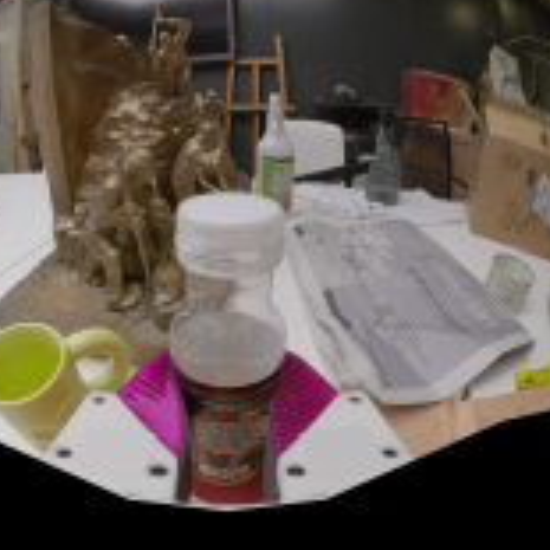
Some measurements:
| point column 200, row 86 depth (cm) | 184.0 |
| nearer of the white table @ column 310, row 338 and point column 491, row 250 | white table @ column 310, row 338 |
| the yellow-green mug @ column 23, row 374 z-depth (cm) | 17.1 |
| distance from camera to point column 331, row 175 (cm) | 137.8 |
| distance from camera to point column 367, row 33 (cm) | 155.0 |
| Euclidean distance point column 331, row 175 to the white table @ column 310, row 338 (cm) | 120.0 |
